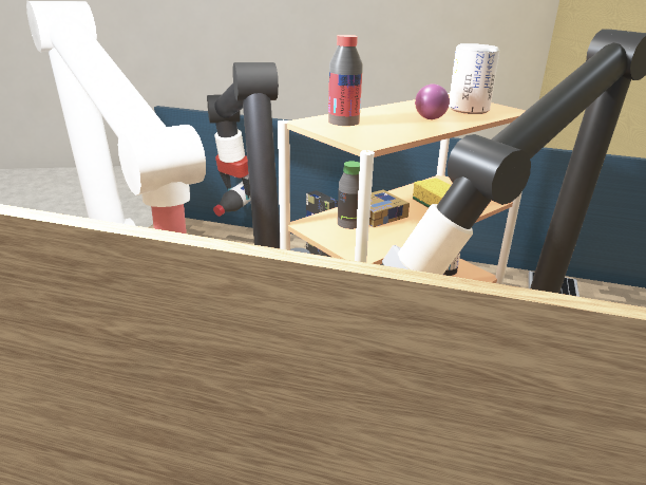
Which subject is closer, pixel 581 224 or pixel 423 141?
pixel 423 141

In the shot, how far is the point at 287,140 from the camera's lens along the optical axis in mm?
809

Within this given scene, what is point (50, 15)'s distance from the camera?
105.3cm

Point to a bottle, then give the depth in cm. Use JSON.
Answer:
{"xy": [348, 196], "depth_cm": 84.3}

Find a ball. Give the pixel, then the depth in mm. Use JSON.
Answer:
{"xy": [432, 101], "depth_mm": 805}

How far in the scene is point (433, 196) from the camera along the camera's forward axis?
93.6 cm

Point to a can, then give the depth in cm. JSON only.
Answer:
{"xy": [473, 78], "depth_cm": 85.6}

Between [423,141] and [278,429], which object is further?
[423,141]

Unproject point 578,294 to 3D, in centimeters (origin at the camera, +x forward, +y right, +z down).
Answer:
(134.5, 69.1, 13.9)

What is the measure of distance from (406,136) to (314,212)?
0.739 m

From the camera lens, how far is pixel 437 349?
467 millimetres

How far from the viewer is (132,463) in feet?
2.235

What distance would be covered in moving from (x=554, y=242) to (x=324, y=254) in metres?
0.757

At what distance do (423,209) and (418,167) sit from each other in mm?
546

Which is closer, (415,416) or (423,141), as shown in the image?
(415,416)

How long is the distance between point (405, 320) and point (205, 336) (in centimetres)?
21.5

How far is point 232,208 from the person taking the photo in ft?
4.831

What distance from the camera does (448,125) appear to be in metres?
0.813

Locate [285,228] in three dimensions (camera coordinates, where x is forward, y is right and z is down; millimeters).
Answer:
(878, -63, -24)

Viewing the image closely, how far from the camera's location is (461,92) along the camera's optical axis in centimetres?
87.4
